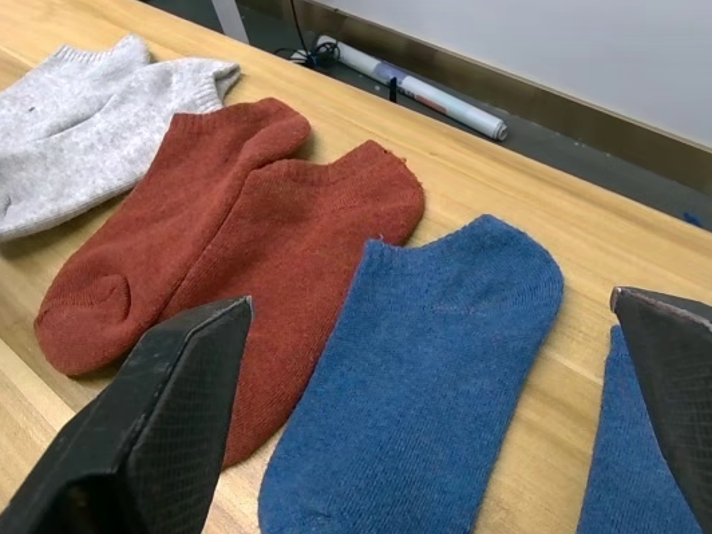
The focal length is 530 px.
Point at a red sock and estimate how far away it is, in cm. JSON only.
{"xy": [109, 295], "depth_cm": 25.0}
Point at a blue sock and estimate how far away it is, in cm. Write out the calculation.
Position in the image: (384, 455)
Edges: (316, 369), (500, 441)
Apparent size = sqrt((500 - 316)^2 + (441 - 369)^2) = 198 px
Actual size: about 8.0 cm
Distance from the camera = focal length * actual size / apparent size = 530 * 8.0 / 198 = 21.4 cm
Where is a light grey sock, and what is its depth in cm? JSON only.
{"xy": [34, 185], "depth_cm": 29.7}
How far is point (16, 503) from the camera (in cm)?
5.4
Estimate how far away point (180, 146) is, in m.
0.307
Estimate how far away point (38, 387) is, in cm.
24.1
